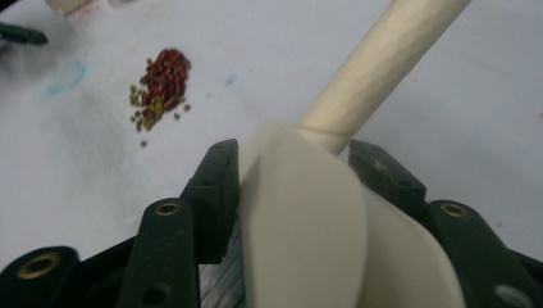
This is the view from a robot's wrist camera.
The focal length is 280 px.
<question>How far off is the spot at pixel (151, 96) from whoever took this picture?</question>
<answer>Roughly 25.0 cm</answer>
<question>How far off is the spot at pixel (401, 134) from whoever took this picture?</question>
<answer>Roughly 17.3 cm</answer>
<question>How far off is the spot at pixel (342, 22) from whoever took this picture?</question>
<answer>Roughly 23.6 cm</answer>
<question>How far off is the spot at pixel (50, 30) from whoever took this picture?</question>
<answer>Roughly 37.9 cm</answer>
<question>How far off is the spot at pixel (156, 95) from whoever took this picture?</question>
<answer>Roughly 24.8 cm</answer>
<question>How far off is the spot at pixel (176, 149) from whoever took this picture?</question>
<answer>Roughly 21.5 cm</answer>
